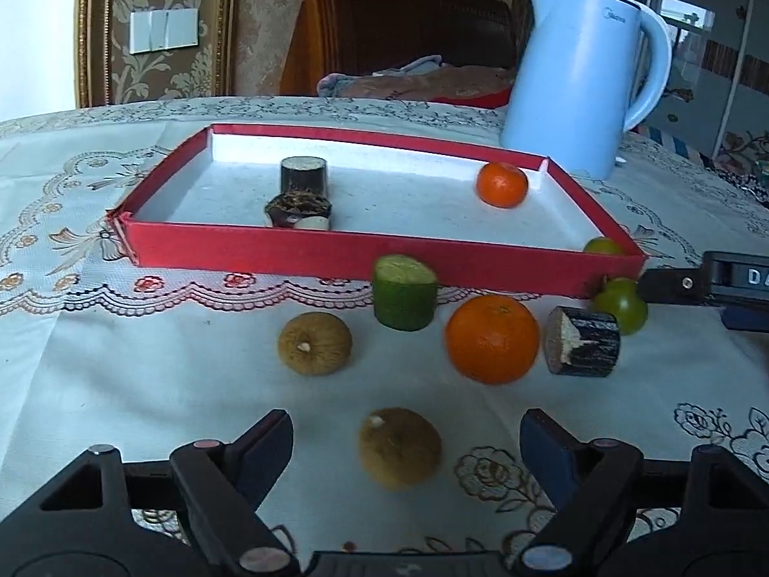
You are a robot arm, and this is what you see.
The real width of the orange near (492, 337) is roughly 4.2 centimeters.
